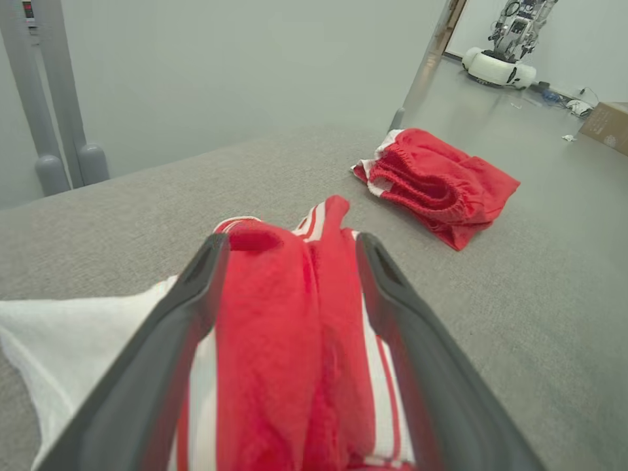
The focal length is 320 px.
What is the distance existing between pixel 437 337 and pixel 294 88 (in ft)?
2.697

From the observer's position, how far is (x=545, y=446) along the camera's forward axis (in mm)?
207

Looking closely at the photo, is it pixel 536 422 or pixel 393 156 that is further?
pixel 393 156

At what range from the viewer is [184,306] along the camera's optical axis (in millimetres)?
75

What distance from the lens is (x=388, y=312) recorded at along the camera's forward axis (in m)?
0.083

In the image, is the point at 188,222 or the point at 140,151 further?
the point at 140,151

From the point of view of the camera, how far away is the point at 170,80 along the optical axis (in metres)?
0.559

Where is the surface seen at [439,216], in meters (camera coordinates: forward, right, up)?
(0.314, 0.119, 0.019)

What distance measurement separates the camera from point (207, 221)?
26.3cm

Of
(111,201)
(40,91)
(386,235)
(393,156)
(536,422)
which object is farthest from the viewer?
(40,91)

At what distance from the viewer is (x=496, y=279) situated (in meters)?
0.318

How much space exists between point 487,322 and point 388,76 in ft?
3.192

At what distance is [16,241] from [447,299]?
1.079ft

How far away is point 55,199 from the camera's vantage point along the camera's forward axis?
0.244m

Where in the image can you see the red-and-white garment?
(282, 340)

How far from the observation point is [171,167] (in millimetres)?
328

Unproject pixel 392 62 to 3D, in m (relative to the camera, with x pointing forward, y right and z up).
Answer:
(1.010, 0.248, 0.546)

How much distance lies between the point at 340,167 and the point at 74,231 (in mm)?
294
